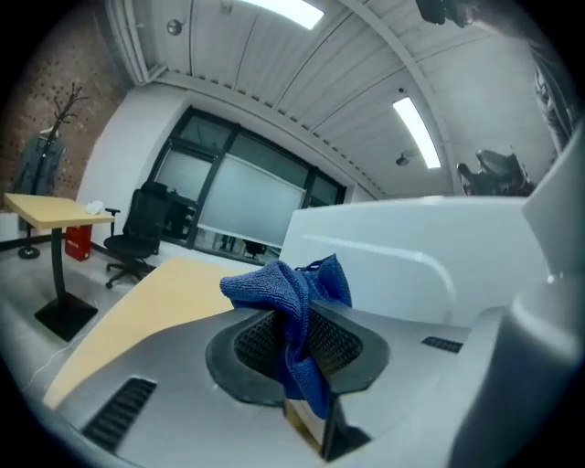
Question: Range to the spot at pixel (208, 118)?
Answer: approx. 177.3 cm

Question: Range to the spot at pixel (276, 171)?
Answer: approx. 254.9 cm

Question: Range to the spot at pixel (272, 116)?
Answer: approx. 185.9 cm

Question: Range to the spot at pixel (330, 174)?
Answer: approx. 290.0 cm

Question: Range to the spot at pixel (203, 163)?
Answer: approx. 185.3 cm

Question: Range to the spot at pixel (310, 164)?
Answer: approx. 274.9 cm

